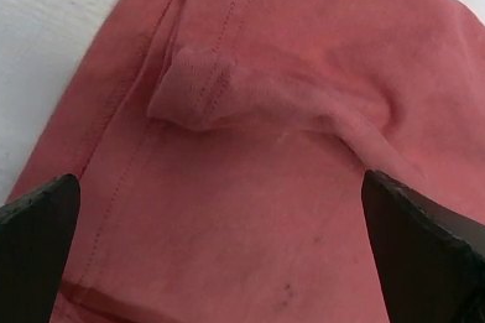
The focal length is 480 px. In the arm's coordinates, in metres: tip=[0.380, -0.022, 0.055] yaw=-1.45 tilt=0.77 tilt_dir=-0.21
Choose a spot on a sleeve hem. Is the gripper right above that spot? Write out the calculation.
Sleeve hem: at (217, 77)
Spot straight below the gripper: (191, 147)
Gap right in the picture ≈ 0.007 m
Gap up in the picture ≈ 0.028 m
Picture right, in the arm's axes = (cos(yaw), sin(yaw)) = (cos(-1.45), sin(-1.45)) = (0.121, -0.993)
Picture up, in the arm's axes = (-sin(yaw), cos(yaw)) = (0.993, 0.121)
Move = gap right · picture right + gap up · picture up = 0.007 · (0.121, -0.993) + 0.028 · (0.993, 0.121) = (0.029, -0.004) m
Goal = tip + move = (0.380, -0.022) + (0.029, -0.004) = (0.409, -0.026) m
Distance to move = √(0.029² + (-0.004)²) = 0.029 m
Lined up (within 0.02 m)? 0.029 ≥ 0.02, so no
